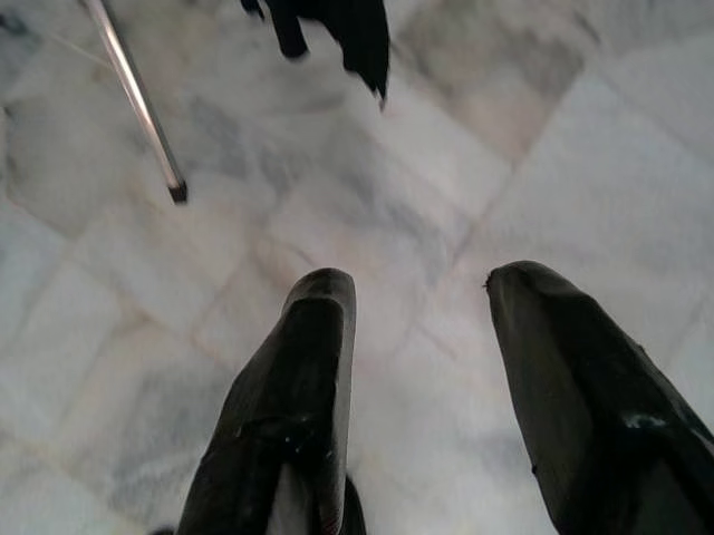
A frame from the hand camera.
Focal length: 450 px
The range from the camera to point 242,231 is 75.2 centimetres.
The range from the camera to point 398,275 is 70.8 centimetres.
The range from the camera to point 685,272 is 68.3 centimetres.
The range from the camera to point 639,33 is 81.7 centimetres.
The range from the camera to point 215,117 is 82.9 centimetres.
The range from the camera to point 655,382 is 6.2 centimetres.
